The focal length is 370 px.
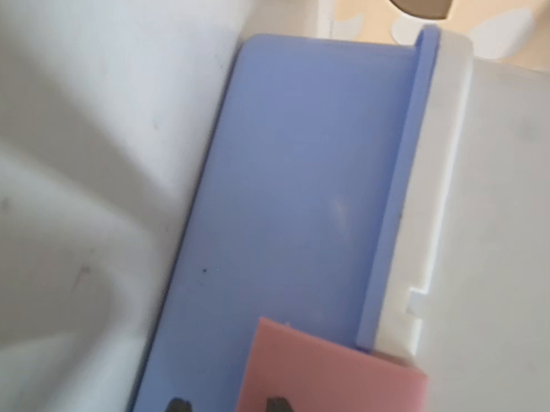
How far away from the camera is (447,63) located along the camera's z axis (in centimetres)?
11.7

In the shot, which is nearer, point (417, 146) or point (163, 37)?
point (163, 37)

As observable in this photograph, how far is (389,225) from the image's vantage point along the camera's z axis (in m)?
0.109

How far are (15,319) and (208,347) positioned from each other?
0.061 meters

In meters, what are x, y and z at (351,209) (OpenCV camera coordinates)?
(0.022, 0.001, 0.115)

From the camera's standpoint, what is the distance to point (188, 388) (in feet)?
0.368

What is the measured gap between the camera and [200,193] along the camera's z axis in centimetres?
12.8

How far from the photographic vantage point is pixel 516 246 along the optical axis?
11.2 centimetres

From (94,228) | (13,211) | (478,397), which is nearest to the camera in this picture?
(13,211)

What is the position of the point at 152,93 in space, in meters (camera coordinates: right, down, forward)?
(-0.032, -0.027, 0.093)

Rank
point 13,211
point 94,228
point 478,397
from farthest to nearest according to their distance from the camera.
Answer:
1. point 478,397
2. point 94,228
3. point 13,211

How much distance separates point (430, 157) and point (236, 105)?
0.065m

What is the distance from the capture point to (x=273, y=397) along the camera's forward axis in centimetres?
9.2

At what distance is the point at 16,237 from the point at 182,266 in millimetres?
65

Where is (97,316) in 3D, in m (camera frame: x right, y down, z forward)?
(-0.047, 0.027, 0.092)

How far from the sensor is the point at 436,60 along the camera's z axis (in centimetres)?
11.7

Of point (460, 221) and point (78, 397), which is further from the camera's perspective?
point (460, 221)

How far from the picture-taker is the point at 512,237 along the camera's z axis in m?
0.112

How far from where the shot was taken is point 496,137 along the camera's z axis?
0.384 feet

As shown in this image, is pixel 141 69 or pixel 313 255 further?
pixel 313 255

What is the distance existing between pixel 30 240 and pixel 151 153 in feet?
0.140

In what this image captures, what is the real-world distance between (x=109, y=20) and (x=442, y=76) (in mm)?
94

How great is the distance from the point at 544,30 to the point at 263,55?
43.5 centimetres
